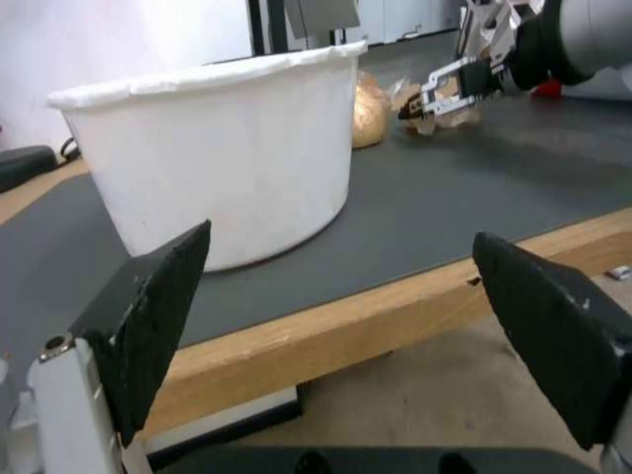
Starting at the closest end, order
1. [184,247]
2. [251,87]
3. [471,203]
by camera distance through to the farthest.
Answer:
[184,247]
[251,87]
[471,203]

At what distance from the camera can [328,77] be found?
184 millimetres

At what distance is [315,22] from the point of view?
182.5 cm

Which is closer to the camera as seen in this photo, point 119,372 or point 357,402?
point 119,372

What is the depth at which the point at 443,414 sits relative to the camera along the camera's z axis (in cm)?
101.7

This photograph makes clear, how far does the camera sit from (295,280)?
188 millimetres

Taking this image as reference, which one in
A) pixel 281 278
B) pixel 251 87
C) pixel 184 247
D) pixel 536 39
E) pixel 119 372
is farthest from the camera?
pixel 536 39

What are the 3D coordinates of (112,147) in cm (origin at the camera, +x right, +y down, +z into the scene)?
(-10.7, -3.6, 16.7)

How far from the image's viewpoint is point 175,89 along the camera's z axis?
0.14 m

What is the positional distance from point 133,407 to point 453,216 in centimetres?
21.1

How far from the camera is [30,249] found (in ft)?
0.84

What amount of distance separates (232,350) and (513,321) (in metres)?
0.12

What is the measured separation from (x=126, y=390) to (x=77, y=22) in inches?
31.23

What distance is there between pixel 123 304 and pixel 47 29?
801mm

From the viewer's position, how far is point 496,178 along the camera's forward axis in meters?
0.27

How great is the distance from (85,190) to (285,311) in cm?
34.1

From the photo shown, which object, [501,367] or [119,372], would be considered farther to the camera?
[501,367]

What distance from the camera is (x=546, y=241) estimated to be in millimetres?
192

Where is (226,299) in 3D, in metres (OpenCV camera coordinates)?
(-0.050, 0.026, 0.181)

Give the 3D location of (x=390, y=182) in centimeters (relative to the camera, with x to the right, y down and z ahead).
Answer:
(6.8, -3.9, 29.1)

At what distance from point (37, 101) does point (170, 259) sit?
803 mm

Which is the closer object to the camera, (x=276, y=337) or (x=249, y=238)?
(x=276, y=337)

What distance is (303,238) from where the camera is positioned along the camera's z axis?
0.21m
